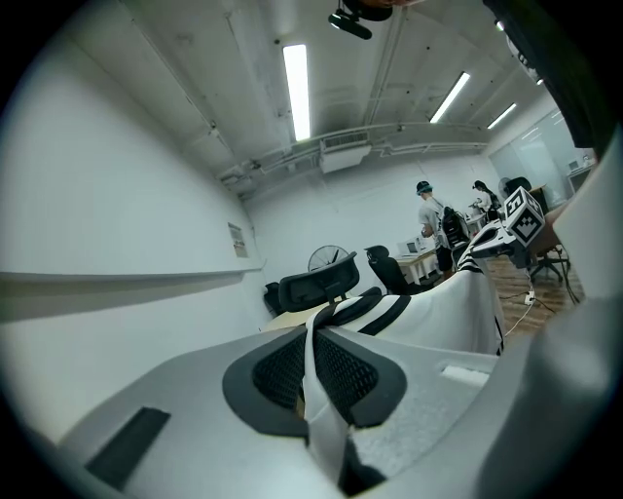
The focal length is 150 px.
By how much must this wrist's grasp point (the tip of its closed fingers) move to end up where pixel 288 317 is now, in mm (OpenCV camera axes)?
(-277, 743, 1513)

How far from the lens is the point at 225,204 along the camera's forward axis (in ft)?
7.25

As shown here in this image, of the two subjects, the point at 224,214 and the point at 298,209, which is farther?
the point at 298,209

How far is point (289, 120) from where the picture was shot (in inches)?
70.02

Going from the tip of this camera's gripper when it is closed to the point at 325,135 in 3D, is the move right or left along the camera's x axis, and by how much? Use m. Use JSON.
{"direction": "right", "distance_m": 0.222}

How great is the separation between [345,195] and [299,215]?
43.79 inches

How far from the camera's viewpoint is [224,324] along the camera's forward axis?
4.698ft

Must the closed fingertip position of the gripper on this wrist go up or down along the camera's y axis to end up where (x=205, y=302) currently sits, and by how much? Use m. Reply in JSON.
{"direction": "down", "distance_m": 0.509}

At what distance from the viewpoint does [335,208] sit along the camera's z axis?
308.0cm

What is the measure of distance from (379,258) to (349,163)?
95.63 inches

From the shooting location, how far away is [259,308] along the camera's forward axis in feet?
7.50

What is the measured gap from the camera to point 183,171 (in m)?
1.30

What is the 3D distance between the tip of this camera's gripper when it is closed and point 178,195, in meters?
1.84

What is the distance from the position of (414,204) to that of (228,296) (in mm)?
4179

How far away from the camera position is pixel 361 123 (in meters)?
2.42

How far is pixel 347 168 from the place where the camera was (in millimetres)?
3186

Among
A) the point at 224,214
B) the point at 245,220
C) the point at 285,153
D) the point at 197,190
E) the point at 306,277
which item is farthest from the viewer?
the point at 245,220

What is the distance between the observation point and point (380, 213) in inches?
120.35

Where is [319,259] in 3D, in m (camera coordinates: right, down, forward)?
(0.147, 0.190, 2.650)

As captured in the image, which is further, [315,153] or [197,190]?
[315,153]

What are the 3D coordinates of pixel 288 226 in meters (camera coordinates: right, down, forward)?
(-0.482, -0.475, 3.040)

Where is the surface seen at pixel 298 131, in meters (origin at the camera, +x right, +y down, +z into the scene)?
(-0.174, -1.550, 1.626)

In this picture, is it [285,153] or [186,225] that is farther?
[285,153]

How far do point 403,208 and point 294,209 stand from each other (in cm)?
252.0

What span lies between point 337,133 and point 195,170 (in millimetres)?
2242

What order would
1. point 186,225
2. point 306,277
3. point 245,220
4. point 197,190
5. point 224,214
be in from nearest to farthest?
point 306,277, point 186,225, point 197,190, point 224,214, point 245,220

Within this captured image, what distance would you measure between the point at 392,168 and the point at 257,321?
4.44m
